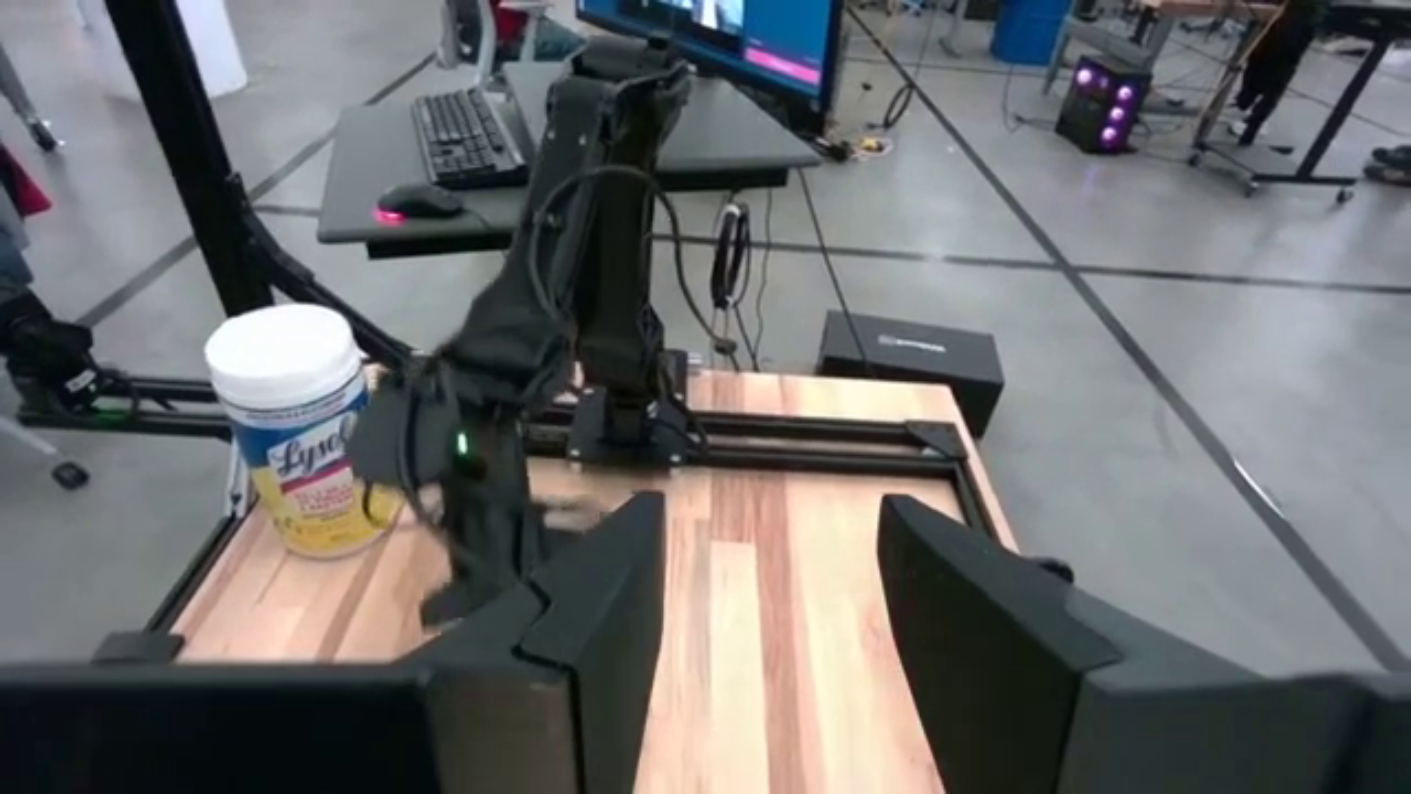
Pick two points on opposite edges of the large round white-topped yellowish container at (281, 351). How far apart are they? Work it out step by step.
Physical span: about 22.7 cm
Edges: (270, 307), (334, 554)
Span in the image = sqrt((334 - 270)^2 + (554 - 307)^2) = 255 px
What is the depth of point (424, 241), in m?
1.039
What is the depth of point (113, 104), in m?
3.752
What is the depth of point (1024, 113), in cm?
497.6
